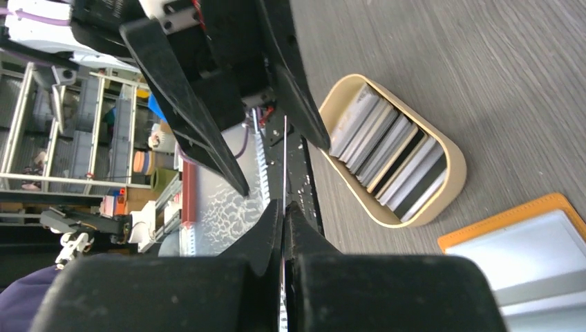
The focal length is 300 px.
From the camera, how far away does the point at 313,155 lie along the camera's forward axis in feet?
1.49

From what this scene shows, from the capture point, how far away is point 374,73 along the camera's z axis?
380 mm

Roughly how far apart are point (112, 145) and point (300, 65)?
4044mm

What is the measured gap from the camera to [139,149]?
12.333ft

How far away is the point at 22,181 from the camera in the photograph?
3.12 meters

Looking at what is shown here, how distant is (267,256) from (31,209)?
14.418 ft

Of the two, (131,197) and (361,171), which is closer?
(361,171)

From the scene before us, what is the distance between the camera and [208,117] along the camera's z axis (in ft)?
0.63

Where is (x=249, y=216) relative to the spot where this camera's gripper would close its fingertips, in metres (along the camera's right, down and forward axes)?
(-0.074, 0.072, 0.427)

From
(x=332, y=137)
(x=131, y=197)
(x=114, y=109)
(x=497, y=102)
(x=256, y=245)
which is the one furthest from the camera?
(x=114, y=109)

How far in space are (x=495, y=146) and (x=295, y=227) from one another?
0.799 feet

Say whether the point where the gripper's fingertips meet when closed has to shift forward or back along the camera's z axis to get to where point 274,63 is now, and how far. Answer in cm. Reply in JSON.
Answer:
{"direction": "forward", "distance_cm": 6.9}

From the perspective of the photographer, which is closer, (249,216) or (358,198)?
(358,198)

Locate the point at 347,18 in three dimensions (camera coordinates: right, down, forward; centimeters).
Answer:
(8.4, -22.0, 43.2)

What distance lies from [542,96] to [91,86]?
4.52 meters

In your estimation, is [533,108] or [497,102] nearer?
[533,108]

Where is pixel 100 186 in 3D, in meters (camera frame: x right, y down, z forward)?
(-2.208, 0.194, 3.468)

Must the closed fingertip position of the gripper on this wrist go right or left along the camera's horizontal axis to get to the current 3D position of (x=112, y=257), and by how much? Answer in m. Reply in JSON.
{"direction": "left", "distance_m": 0.017}

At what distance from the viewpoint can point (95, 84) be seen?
375.9 cm

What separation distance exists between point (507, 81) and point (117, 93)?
14.519 feet

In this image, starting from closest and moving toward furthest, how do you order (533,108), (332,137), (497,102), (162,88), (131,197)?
(162,88) → (533,108) → (497,102) → (332,137) → (131,197)

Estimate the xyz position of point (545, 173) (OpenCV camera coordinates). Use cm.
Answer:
(20.1, 0.3, 23.1)

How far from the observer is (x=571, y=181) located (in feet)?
0.72

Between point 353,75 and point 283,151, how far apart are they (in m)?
0.20

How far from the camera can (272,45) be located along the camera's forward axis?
0.688 feet

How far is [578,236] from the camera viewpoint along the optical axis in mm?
205

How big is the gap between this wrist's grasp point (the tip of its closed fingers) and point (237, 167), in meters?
0.06
